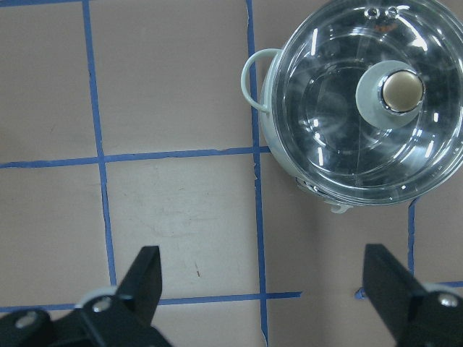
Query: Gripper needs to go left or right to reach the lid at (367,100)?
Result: Easy: right.
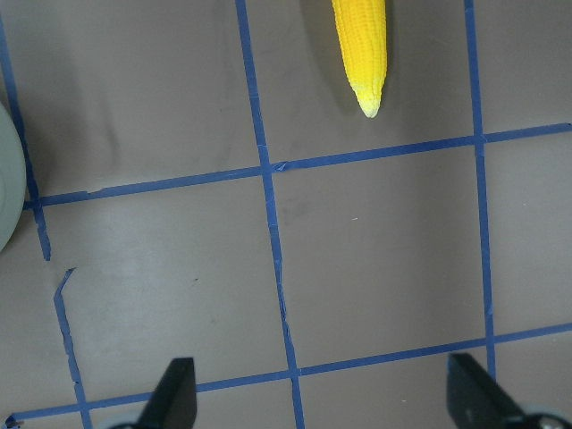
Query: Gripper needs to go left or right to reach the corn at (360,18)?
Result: Easy: right.
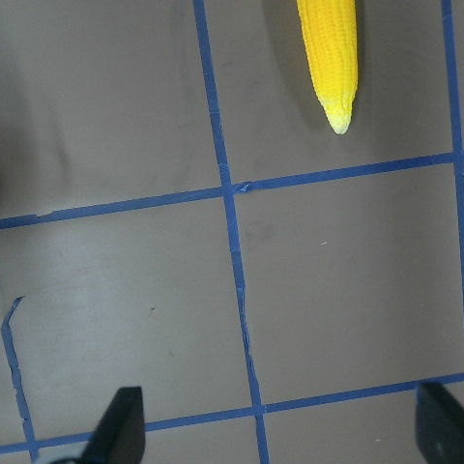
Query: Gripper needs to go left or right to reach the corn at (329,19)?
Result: Easy: right.
